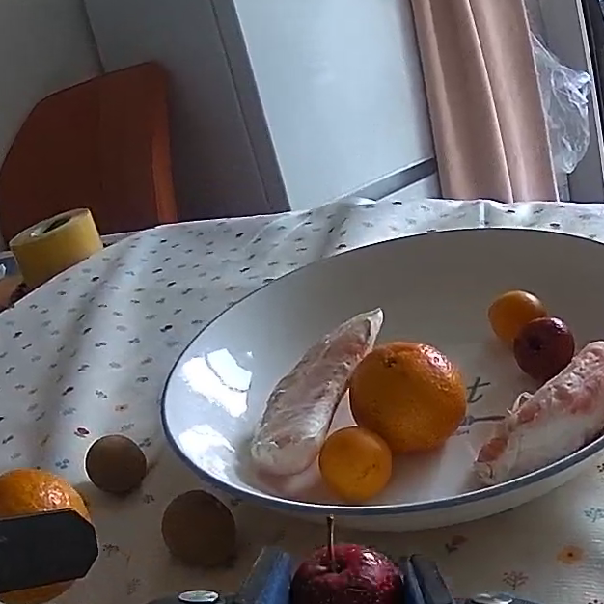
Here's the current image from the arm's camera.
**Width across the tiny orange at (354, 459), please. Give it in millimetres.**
Roughly 25 millimetres.

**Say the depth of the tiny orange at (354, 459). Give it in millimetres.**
Roughly 241 millimetres.

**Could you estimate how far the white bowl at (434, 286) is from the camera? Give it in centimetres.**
Roughly 35.0 centimetres.

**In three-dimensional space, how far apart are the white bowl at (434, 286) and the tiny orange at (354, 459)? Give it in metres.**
Roughly 0.138 metres.

